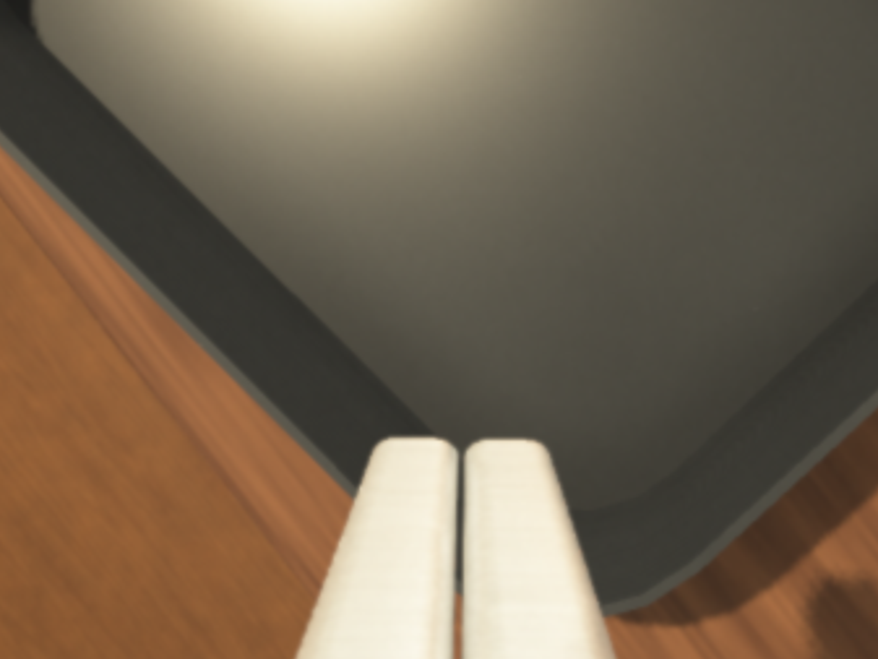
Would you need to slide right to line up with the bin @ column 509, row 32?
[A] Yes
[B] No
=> A
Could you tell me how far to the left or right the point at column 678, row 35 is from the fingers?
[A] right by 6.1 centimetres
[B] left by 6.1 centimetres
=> A
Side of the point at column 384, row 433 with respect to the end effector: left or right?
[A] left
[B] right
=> A
